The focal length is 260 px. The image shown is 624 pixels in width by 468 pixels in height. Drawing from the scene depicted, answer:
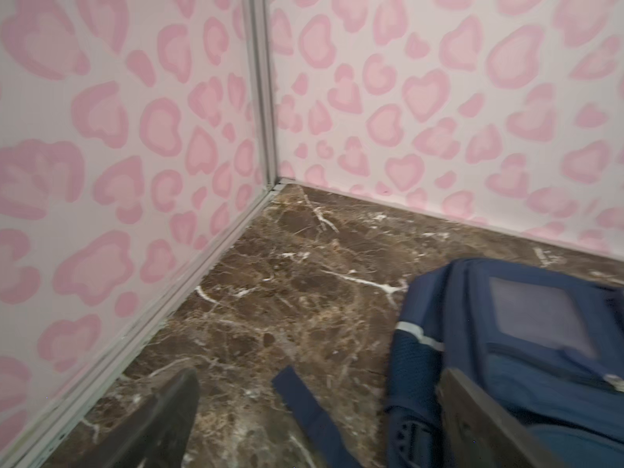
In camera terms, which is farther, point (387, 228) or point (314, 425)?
point (387, 228)

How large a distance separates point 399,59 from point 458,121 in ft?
0.448

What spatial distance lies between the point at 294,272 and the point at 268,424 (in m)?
0.185

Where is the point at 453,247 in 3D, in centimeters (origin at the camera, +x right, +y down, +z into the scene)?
(24.0, 2.2, 43.6)

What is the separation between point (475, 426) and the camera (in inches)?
2.88

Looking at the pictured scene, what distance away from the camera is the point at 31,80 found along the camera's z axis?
0.773 feet

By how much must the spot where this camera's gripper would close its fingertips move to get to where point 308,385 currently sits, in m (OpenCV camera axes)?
(-0.005, 0.101, 0.186)

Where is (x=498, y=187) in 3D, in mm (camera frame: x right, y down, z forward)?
(339, -78, 467)

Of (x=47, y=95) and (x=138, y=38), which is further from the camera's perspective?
(x=138, y=38)

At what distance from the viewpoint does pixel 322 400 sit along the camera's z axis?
269 mm

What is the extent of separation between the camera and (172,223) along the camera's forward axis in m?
0.418

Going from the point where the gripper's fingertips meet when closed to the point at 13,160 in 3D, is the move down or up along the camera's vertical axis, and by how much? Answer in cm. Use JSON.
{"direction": "up", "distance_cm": 11.2}

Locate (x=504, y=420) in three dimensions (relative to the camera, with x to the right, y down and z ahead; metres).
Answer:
(0.050, 0.045, 0.066)

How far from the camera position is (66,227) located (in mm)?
286

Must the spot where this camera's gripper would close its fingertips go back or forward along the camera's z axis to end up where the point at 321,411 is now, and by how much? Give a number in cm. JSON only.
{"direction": "forward", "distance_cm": 16.7}

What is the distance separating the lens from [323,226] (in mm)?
475

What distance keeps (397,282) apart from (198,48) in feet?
1.411

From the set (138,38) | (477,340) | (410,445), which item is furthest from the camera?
(138,38)

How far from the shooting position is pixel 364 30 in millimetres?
418

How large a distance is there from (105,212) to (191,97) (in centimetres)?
19.4

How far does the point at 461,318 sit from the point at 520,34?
373 millimetres

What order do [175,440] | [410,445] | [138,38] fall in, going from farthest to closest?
1. [138,38]
2. [410,445]
3. [175,440]

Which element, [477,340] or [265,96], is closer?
[477,340]

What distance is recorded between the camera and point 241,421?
0.257m

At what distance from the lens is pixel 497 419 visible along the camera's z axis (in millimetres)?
66

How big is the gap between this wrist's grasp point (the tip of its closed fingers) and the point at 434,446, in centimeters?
18.9

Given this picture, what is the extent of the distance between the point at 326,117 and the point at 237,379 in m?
0.445
